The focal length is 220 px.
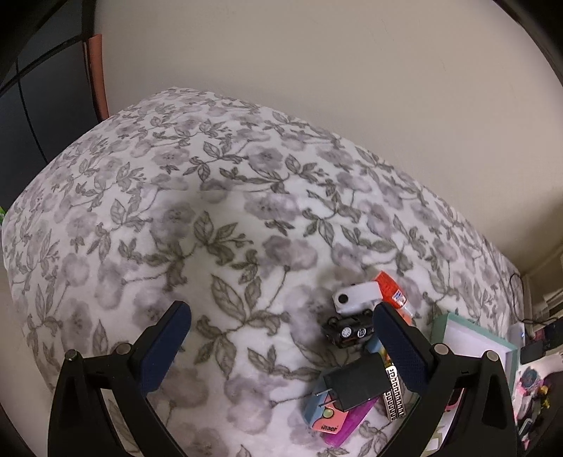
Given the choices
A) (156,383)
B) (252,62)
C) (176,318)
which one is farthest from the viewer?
(252,62)

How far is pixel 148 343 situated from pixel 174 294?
0.158 meters

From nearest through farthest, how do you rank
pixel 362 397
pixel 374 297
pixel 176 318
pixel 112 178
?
1. pixel 176 318
2. pixel 362 397
3. pixel 374 297
4. pixel 112 178

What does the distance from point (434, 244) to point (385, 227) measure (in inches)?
4.52

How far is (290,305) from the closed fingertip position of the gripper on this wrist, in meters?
0.101

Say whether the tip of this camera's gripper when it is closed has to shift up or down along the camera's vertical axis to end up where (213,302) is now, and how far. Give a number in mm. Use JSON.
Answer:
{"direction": "down", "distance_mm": 29}

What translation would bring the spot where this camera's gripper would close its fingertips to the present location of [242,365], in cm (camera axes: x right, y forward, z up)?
(-3.7, 5.3, -8.5)

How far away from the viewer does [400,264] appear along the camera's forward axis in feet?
0.895

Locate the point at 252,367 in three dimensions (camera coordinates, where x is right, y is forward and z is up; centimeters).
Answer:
(-2.8, 18.4, -12.2)

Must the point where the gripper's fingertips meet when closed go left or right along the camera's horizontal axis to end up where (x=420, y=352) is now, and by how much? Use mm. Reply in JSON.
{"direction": "right", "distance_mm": 53}

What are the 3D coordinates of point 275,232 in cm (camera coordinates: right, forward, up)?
(-0.6, 27.1, 1.2)

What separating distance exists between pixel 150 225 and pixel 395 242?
0.346 m

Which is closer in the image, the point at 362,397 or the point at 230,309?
the point at 362,397

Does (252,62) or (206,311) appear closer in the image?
(206,311)

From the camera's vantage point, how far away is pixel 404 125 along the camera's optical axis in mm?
355

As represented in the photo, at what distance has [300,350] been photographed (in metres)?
0.200

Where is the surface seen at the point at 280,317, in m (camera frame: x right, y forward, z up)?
(-0.001, 0.216, -0.079)

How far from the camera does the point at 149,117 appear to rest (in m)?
0.396

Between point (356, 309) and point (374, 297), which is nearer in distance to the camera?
point (374, 297)

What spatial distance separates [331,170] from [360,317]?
0.255m

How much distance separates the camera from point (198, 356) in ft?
0.589

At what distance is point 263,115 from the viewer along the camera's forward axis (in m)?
0.439

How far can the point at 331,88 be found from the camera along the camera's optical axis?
380 mm

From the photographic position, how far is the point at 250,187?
12.05 inches

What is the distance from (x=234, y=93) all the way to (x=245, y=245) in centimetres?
48.3

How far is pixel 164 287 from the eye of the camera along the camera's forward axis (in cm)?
21.0

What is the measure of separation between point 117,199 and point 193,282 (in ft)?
0.638
